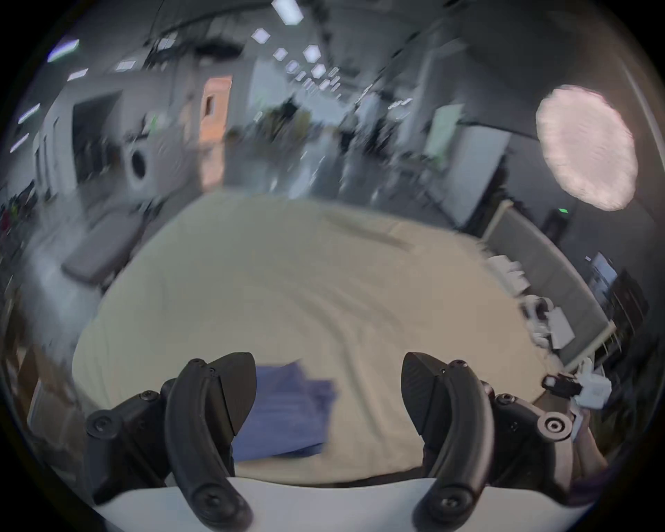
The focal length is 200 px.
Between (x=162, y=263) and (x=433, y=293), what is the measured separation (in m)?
0.99

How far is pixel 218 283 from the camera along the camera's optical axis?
51.3cm

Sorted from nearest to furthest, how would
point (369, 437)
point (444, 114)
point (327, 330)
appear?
point (369, 437)
point (327, 330)
point (444, 114)

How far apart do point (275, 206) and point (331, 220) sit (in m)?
0.29

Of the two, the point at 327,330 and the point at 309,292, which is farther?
the point at 309,292

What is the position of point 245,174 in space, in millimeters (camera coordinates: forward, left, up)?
(2697, 1388, 1463)

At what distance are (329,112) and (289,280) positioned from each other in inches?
270.12

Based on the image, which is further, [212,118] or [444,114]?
[212,118]

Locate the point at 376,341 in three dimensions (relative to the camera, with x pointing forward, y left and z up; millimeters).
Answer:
(483, -114, -196)

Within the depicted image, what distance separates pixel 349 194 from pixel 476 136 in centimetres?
259.5

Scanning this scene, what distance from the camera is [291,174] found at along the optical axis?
3038mm

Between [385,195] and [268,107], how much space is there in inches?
201.46

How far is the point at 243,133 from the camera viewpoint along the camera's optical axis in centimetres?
502.4

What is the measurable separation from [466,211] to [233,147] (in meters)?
5.60

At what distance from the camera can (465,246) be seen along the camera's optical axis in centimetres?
115.5

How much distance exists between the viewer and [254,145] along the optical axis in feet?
15.25

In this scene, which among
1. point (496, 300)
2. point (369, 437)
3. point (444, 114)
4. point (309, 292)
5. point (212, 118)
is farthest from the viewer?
point (212, 118)

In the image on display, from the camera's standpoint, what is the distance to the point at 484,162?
2178 mm

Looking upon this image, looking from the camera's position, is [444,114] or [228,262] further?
[444,114]

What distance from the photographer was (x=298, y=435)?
10.58 inches

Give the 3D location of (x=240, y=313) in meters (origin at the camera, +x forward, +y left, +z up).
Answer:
(0.460, 0.237, -0.119)

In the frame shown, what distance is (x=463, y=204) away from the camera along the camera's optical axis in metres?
2.71

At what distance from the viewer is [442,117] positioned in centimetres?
302.8
